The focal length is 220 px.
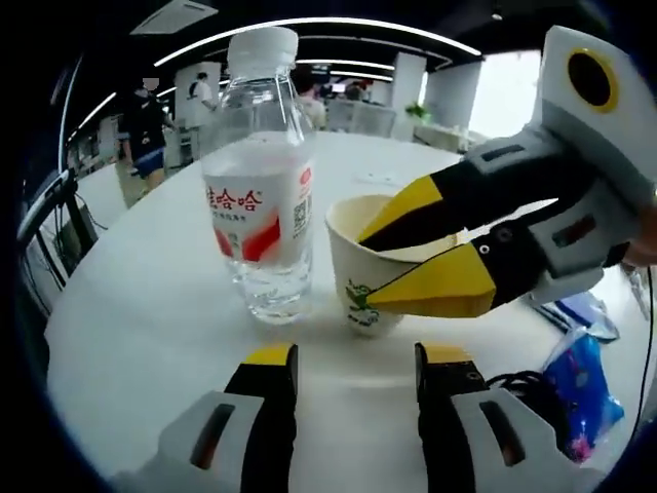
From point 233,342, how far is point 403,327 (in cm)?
12.9

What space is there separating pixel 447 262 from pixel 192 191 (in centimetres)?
42.4

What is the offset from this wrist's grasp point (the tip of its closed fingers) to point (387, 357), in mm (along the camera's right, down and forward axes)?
(29, 22, 14)

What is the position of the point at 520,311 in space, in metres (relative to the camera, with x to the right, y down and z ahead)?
(0.185, 0.063, 0.175)

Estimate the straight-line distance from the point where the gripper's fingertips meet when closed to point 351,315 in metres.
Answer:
0.018

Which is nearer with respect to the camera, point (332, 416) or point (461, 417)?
point (461, 417)

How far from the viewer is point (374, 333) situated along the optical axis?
5.69 inches

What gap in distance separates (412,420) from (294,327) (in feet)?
0.347

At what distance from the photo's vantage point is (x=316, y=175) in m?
0.390

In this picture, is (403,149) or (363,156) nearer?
(363,156)

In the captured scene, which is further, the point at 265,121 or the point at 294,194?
the point at 294,194

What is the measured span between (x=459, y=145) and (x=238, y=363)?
10.330 feet

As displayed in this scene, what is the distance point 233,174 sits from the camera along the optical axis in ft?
0.251

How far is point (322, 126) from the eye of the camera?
2.027 metres

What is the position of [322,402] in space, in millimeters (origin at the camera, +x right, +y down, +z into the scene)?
(-16, 91, 110)

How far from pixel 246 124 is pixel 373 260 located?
80mm

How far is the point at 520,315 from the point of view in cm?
17.1

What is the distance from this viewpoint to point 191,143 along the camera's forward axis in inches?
89.56

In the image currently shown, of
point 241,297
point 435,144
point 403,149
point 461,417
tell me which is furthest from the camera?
point 435,144

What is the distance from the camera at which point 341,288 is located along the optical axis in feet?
0.420

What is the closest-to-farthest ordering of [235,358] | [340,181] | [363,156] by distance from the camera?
1. [235,358]
2. [340,181]
3. [363,156]

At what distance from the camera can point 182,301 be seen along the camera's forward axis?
14.8 cm

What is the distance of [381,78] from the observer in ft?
12.445

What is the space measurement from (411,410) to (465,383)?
62 mm

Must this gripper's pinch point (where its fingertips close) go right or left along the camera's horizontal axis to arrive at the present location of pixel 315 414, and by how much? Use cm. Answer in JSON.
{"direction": "left", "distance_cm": 1.8}

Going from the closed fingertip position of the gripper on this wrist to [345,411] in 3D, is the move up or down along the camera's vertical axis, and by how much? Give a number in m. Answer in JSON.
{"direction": "down", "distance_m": 0.045}

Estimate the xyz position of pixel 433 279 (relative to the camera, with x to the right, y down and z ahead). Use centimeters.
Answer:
(3.0, 0.9, 7.4)
